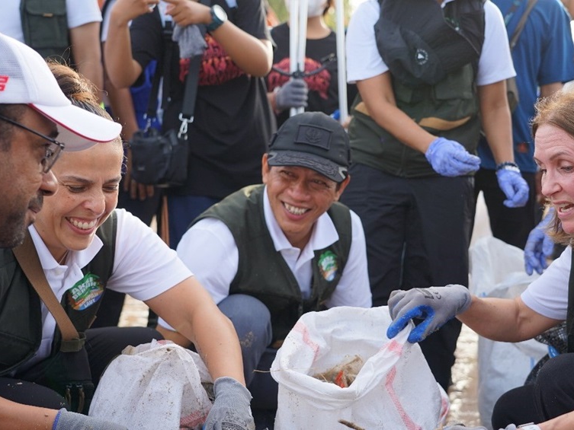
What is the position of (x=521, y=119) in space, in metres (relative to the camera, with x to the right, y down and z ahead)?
(1.08, -0.44, 4.19)

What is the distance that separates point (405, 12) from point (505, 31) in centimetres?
45

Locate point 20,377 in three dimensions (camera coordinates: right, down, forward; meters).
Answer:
(-0.72, 0.44, 2.47)

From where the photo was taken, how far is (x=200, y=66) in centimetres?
354

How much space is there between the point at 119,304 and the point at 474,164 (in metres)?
1.43

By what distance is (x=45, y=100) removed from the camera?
5.66ft

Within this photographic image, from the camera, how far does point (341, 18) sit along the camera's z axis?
4.41 metres

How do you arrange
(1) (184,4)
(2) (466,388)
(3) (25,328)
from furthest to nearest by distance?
(2) (466,388) → (1) (184,4) → (3) (25,328)

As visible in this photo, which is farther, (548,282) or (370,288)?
(370,288)

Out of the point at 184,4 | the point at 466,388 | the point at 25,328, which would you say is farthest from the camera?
the point at 466,388

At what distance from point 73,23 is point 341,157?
3.82 ft

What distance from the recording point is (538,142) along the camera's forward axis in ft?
8.27

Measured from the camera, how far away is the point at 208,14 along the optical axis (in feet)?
11.2

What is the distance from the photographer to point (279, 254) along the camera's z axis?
302 centimetres

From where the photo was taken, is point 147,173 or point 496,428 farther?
point 147,173

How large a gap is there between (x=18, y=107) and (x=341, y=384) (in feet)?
3.97

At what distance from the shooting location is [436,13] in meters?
3.40

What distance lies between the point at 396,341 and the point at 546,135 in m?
0.70

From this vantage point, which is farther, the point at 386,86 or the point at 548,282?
the point at 386,86

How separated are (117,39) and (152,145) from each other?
414 millimetres

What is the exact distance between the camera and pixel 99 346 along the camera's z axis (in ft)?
8.93

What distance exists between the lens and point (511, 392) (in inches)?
107

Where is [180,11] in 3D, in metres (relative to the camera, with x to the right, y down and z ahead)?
(-0.40, -0.76, 3.40)
